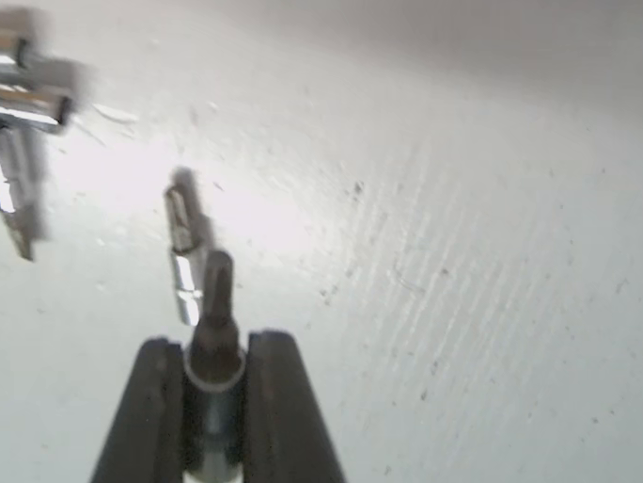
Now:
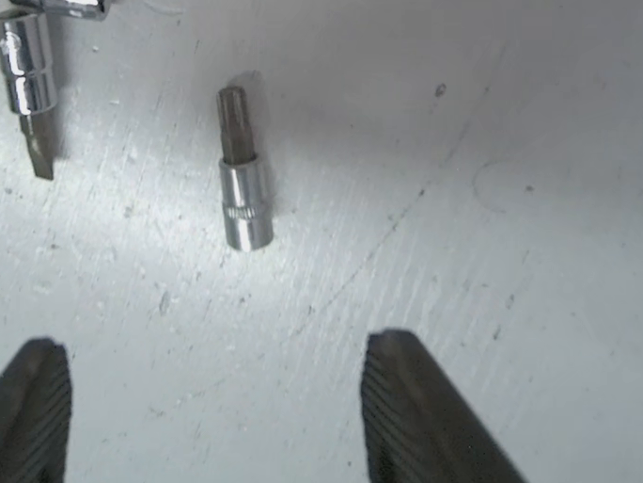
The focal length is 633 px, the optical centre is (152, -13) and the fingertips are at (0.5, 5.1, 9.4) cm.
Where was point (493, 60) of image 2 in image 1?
[405, 162]
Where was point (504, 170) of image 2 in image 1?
[421, 256]
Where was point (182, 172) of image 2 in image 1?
[142, 254]
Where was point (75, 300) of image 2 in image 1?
[62, 355]
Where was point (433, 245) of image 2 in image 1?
[362, 318]
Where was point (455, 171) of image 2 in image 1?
[377, 256]
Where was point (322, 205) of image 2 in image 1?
[263, 283]
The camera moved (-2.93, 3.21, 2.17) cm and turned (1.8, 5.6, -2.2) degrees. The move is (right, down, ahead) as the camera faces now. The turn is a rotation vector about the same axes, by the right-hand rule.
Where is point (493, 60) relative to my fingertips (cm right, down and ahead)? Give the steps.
Match in image 1: (405, 162)
Lens distortion: small
With the camera's turn undone = (405, 162) rotated by (-1.8, -5.6, 2.2) degrees = (331, 186)
Parallax in x = 331 - 493 = -162 px
Pixels from centre = 331 - 152 = 179 px
Depth = (focal length * move right - pixels from centre * move ahead) / parallax = (633 * (-2.93) - 179 * 2.17) / (-162) = (-1854.69 - 388.43) / (-162) = -2243.12 / (-162) = 13.8 cm
Right of the camera = (x - centre x) * depth / focal length = (493 - 152) * 13.8 / 633 = 7.4 cm
Down from the camera = (y - centre y) * depth / focal length = (60 - (-13)) * 13.8 / 633 = 1.6 cm
From the fingertips = (right, down, depth) - fingertips = (7.4, 1.6, 13.8) - (0.5, 5.1, 9.4) = (6.9, -3.5, 4.4) cm
If I closed now, would that point be between the fingertips? no
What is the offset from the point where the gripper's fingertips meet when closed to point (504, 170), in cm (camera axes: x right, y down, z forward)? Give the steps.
Match in image 1: (421, 256)
Lens distortion: small
With the camera's turn undone = (421, 256) rotated by (-1.8, -5.6, 2.2) degrees = (343, 279)
Parallax in x = 343 - 504 = -161 px
Pixels from centre = 343 - 152 = 191 px
Depth = (focal length * move right - pixels from centre * move ahead) / parallax = (633 * (-2.93) - 191 * 2.17) / (-161) = (-1854.69 - 414.47) / (-161) = -2269.16 / (-161) = 14.1 cm
Right of the camera: about 7.9 cm
Down from the camera: about 3.8 cm
From the fingertips = (right, down, depth) - fingertips = (7.9, 3.8, 14.1) - (0.5, 5.1, 9.4) = (7.4, -1.3, 4.7) cm
If I closed now, would that point be between the fingertips? no
